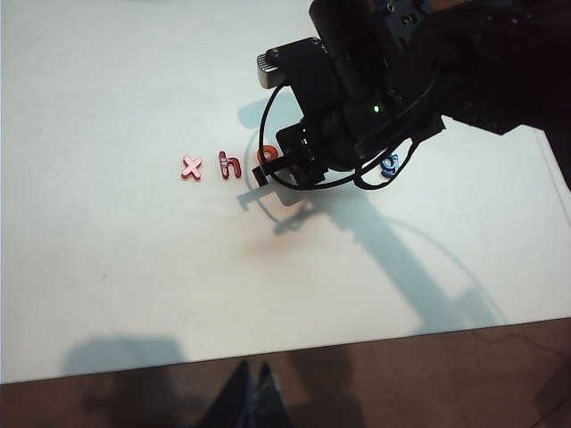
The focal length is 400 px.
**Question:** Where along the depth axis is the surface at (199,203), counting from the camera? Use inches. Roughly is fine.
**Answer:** about 17 inches

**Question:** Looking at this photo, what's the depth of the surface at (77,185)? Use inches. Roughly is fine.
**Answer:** about 16 inches

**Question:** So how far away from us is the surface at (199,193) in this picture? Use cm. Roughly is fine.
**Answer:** about 43 centimetres

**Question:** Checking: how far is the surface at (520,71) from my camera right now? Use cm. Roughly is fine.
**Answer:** about 20 centimetres

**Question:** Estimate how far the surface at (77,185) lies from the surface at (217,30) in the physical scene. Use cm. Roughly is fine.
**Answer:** about 26 centimetres

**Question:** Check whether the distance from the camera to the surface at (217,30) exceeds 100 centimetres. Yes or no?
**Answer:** no

